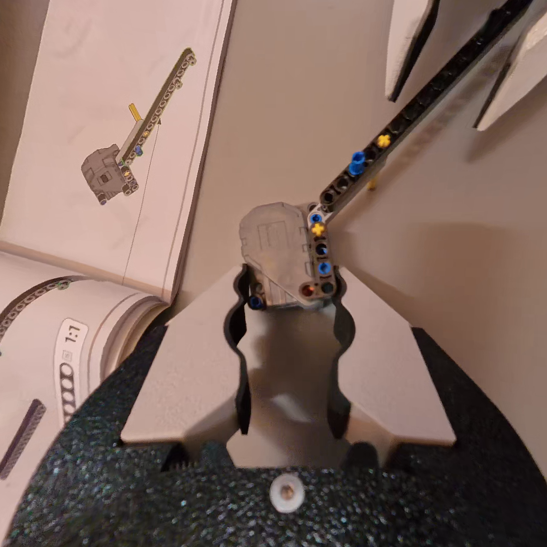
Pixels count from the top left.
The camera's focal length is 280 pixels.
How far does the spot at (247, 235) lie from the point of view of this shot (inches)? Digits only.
5.1
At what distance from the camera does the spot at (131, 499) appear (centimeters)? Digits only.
4.8
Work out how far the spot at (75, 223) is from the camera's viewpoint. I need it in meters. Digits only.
0.187
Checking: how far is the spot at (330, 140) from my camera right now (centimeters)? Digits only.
16.5
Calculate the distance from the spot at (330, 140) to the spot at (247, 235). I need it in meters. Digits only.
0.079
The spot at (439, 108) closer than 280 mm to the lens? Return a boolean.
true
